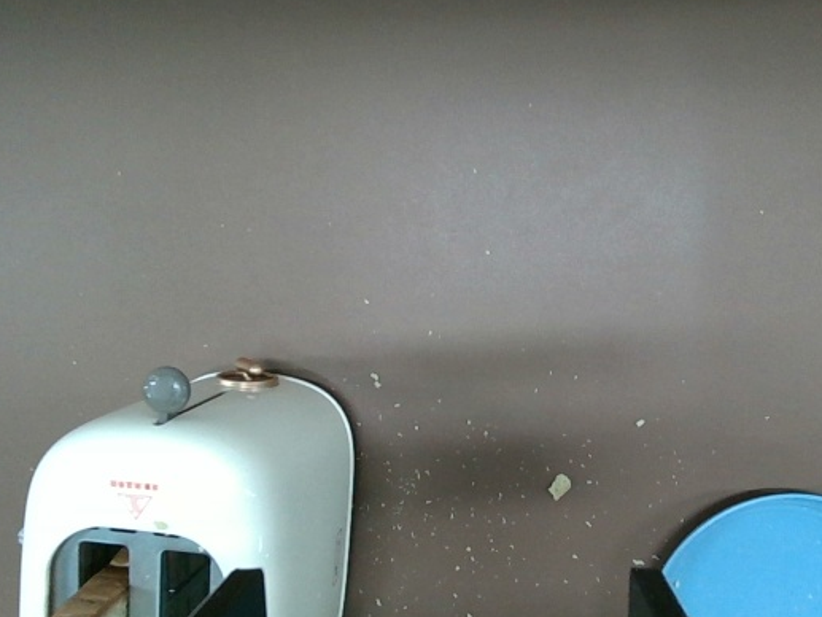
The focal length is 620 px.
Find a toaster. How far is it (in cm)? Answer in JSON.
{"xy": [205, 481], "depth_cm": 29.6}
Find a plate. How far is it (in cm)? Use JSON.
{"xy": [792, 576], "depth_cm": 45.5}
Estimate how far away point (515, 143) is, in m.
0.427
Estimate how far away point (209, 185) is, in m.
0.436
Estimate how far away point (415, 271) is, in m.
0.440
